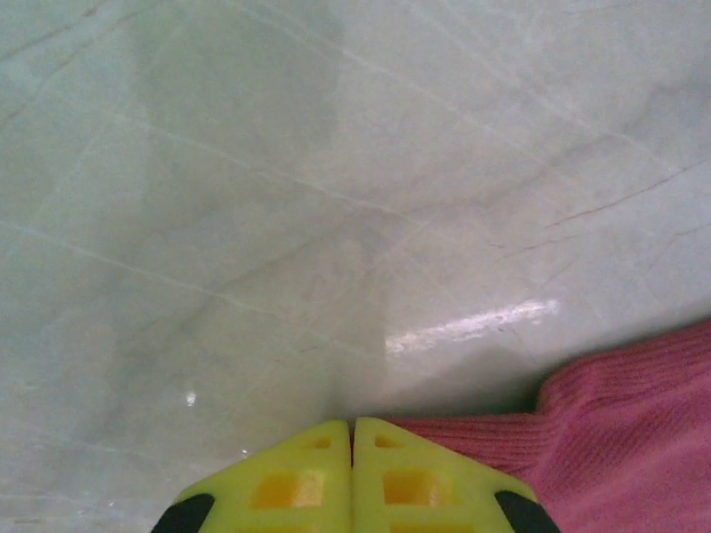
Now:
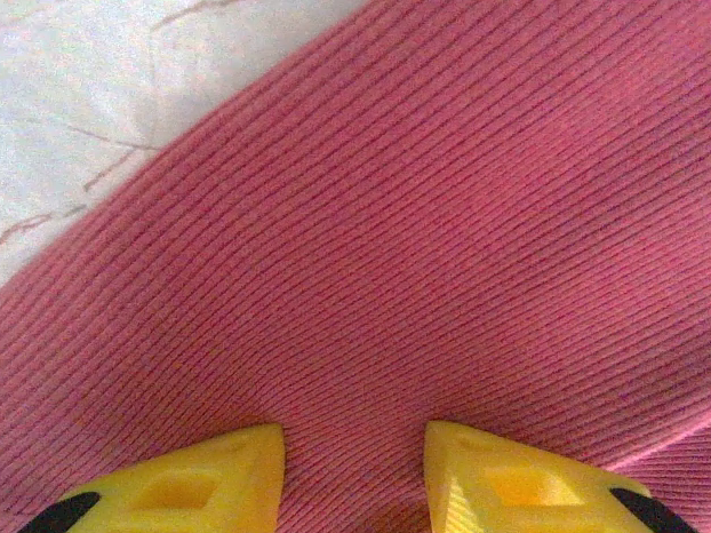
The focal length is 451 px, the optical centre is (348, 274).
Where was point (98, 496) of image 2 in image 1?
on the gripper
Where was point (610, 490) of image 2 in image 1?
on the gripper
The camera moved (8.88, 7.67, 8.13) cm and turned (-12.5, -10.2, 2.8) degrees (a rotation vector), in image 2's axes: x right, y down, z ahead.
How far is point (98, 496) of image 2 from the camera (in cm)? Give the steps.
Same point in image 1: it moves with the camera, so can't triangulate
Estimated depth ≈ 6.2 cm
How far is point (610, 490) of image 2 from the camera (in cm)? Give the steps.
Same point in image 1: it moves with the camera, so can't triangulate
Estimated depth ≈ 6.3 cm
